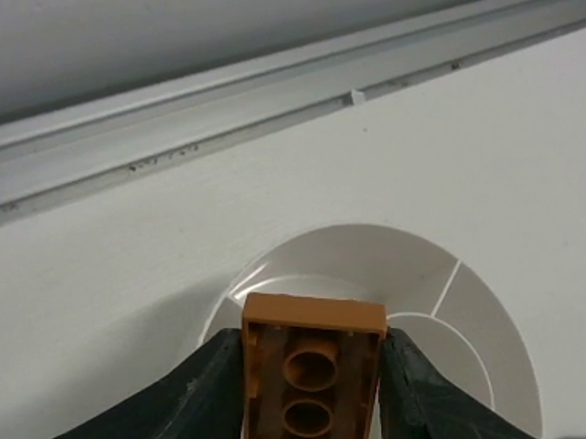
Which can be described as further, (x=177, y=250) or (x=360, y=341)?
(x=177, y=250)

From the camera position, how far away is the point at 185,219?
31.7 centimetres

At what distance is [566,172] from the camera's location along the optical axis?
1.392 feet

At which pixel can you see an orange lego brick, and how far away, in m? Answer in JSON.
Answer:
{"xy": [314, 399], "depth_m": 0.141}

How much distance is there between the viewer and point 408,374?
10.6 centimetres

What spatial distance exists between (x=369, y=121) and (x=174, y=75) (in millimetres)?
122

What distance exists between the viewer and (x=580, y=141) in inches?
17.39

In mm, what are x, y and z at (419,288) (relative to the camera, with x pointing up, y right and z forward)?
(-30, 55, 259)

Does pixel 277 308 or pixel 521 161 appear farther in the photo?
pixel 521 161

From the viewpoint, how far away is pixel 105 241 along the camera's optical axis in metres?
0.300

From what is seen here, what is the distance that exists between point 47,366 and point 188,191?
0.110 meters

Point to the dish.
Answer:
(485, 363)

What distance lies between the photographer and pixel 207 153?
1.118ft

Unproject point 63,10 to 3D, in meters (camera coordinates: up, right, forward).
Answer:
(0.096, -0.105, 0.296)

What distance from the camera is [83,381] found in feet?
0.892

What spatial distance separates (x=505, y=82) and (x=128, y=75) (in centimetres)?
25.6

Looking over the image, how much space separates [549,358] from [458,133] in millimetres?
156

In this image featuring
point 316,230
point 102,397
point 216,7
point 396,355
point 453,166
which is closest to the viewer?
point 396,355

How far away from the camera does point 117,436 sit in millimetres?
82
